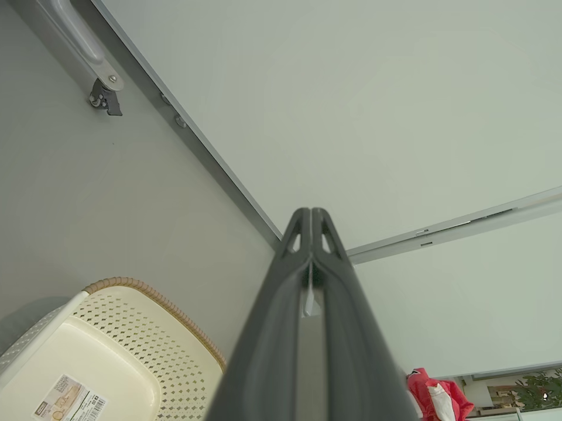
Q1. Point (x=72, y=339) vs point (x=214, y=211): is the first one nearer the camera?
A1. Yes

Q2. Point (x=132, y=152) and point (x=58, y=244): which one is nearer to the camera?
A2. Should be point (x=58, y=244).

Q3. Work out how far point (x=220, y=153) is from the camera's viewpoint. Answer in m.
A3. About 0.775 meters.

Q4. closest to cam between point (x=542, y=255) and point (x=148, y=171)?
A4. It looks like point (x=148, y=171) is nearer.

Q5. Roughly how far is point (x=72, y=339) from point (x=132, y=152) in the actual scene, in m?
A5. I'd say 0.382 meters.

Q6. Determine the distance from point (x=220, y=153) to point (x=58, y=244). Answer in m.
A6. Looks like 0.414 meters.

